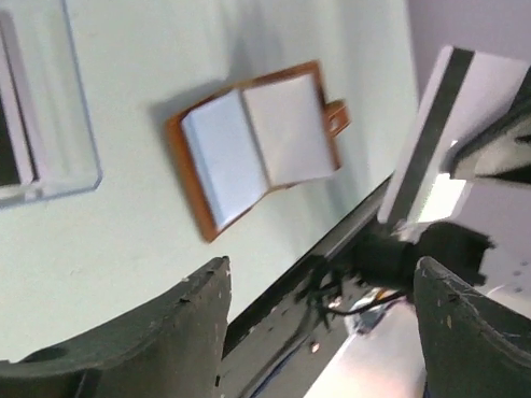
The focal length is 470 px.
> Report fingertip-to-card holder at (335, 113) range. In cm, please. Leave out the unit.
27.0
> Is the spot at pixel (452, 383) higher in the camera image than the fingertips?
no
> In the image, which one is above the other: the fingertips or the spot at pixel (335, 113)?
the spot at pixel (335, 113)
